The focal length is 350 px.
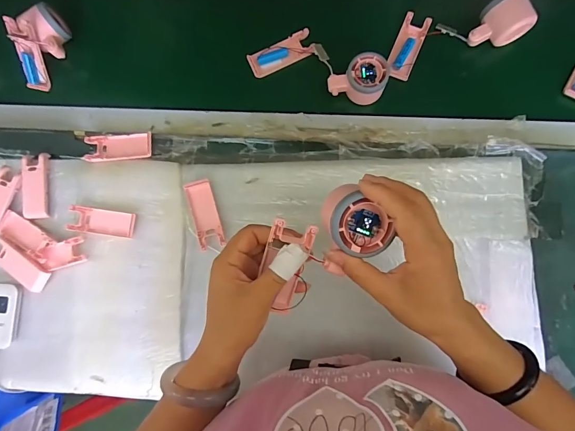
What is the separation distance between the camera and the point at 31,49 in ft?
1.767

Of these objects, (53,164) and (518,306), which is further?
(53,164)

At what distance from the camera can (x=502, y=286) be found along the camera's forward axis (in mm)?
482

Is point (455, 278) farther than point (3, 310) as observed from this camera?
No

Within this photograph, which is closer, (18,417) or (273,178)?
(273,178)

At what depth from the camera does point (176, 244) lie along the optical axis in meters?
0.526

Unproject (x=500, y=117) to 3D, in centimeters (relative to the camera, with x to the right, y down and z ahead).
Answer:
(30.4, -14.1, 49.6)

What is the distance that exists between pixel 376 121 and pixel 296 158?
0.134 meters

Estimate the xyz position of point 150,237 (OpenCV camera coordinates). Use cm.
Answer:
(-20.9, 3.4, 52.7)

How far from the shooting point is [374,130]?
0.525 m

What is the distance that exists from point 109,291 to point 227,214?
0.700 ft

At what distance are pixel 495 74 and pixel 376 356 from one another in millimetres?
451

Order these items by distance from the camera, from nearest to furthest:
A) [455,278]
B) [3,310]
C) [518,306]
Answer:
[455,278] < [518,306] < [3,310]

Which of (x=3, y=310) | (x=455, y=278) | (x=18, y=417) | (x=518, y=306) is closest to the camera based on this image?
(x=455, y=278)

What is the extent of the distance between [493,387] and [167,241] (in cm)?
43.9

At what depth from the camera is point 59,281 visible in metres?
0.532

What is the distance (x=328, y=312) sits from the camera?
1.681 feet

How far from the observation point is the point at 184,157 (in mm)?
542

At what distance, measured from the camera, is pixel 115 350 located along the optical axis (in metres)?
0.518

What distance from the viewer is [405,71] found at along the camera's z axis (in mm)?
530

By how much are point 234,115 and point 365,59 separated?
21.3 cm

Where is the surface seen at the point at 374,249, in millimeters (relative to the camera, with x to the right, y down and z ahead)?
(75, 30, 300)

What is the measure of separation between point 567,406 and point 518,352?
0.175 ft
